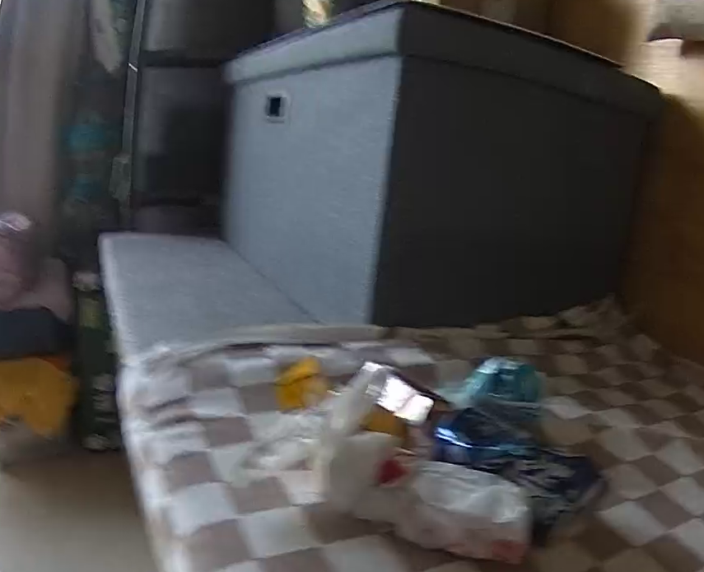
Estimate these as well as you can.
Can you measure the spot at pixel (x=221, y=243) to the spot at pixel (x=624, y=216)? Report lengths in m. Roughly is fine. 0.72 metres
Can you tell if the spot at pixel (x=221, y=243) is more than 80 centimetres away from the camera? Yes
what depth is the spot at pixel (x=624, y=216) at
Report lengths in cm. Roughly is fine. 72 centimetres
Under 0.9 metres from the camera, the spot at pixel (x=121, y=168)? No
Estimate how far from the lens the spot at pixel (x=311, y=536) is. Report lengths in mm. 319 millimetres
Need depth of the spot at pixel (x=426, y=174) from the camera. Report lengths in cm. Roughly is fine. 60 centimetres
